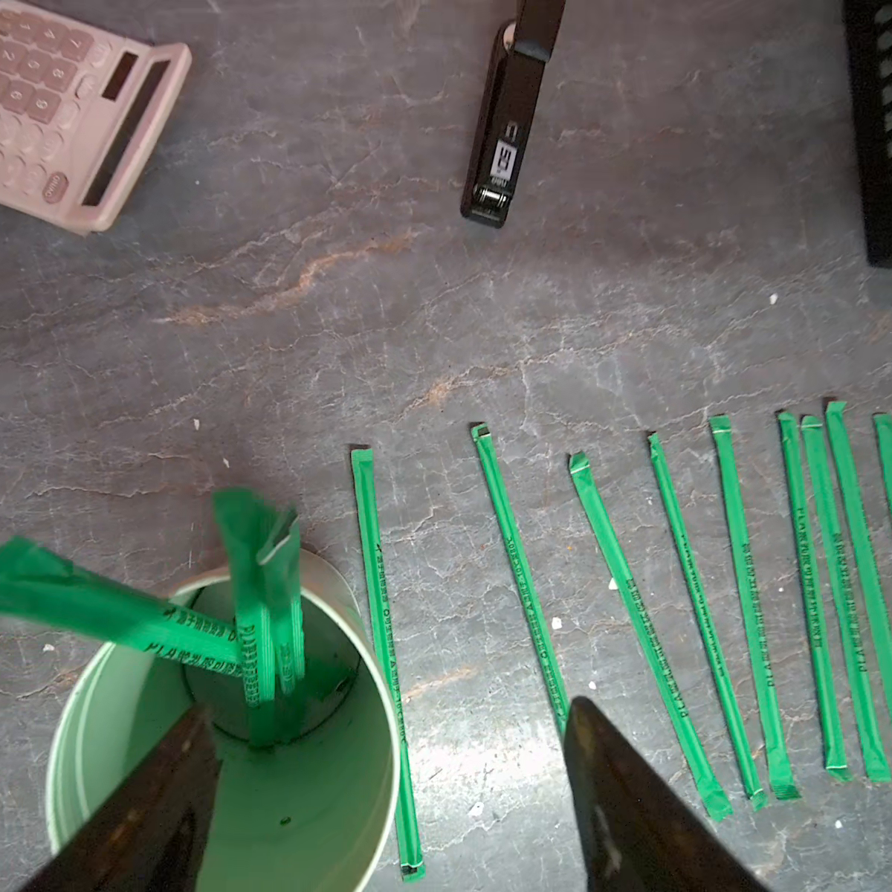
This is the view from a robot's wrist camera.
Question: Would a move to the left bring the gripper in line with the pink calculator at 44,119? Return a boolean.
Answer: True

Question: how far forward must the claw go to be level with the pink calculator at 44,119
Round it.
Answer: Moving straight along its axis, the tool tip reaches the level of the pink calculator at 44,119 after 11 inches.

